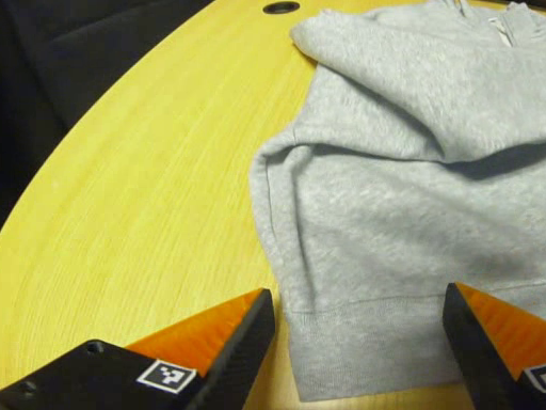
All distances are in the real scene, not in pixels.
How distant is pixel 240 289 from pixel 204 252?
0.035m

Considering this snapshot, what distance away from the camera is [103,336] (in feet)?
0.569

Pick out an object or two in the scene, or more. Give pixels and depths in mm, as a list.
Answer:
- grey sweatshirt (488, 188): 172 mm
- yellow wooden table (137, 209): 227 mm

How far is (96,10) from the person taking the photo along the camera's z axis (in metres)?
0.470

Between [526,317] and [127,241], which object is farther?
[127,241]

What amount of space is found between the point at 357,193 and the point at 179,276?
0.117m

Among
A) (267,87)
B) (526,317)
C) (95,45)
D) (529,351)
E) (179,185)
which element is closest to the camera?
(529,351)

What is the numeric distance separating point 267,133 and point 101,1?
510 mm

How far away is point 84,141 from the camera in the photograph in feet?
0.949

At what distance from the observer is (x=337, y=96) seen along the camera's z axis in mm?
238

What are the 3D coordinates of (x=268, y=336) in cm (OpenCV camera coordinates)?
(-0.5, 6.7, 14.3)

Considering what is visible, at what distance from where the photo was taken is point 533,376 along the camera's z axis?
2.26 inches

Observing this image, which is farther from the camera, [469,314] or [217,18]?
[217,18]

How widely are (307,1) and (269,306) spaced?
1.577 feet

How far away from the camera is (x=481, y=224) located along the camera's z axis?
0.158 meters

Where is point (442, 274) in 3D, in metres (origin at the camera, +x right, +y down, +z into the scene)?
(0.081, 0.043, 0.152)

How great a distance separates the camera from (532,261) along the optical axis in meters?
0.137

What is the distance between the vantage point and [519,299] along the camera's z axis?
5.10 inches
